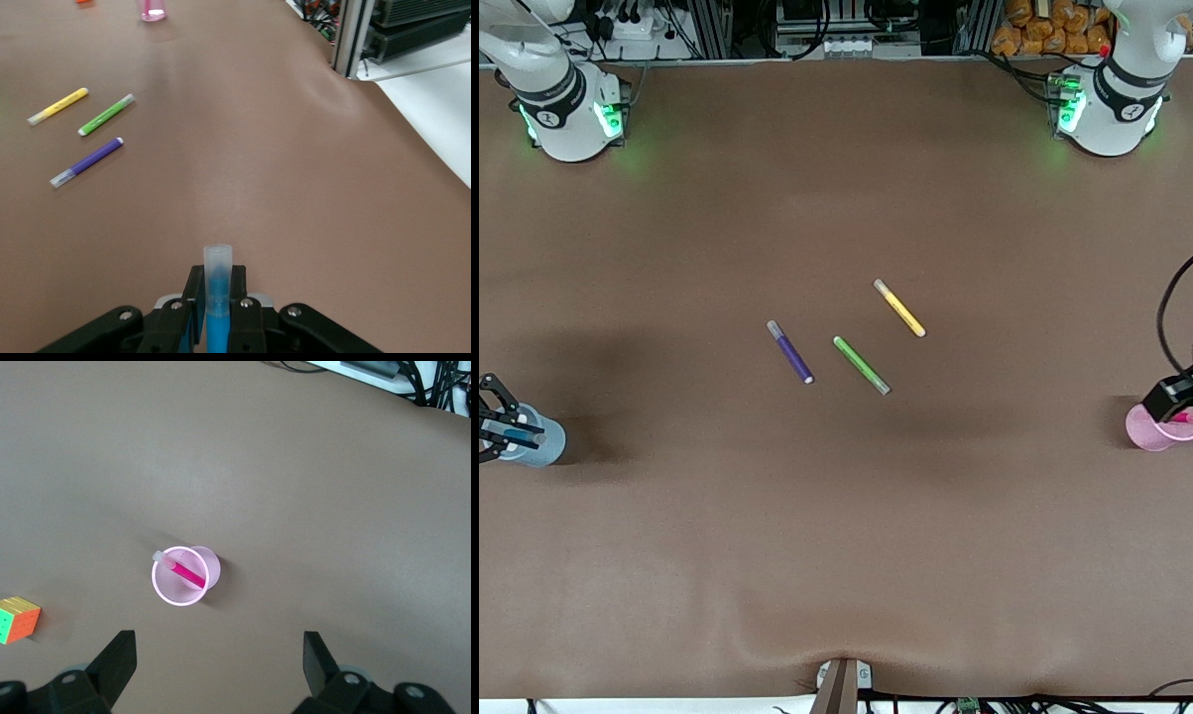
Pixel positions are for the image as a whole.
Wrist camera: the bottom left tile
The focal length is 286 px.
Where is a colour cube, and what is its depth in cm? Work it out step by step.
Location: (18, 618)
Edge pixels: (20, 597), (20, 638)
Span in pixels = 638 - 597 = 41 px
Actual span ≈ 8.1 cm
Distance from the camera = focal length * actual span / span in pixels = 286 * 8.1 / 41 = 56.5 cm
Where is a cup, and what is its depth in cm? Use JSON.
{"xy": [211, 563], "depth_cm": 45.8}
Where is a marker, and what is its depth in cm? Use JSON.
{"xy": [189, 574], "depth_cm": 46.4}
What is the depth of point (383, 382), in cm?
46.6
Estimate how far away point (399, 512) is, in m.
0.466
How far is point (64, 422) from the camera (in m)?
0.556
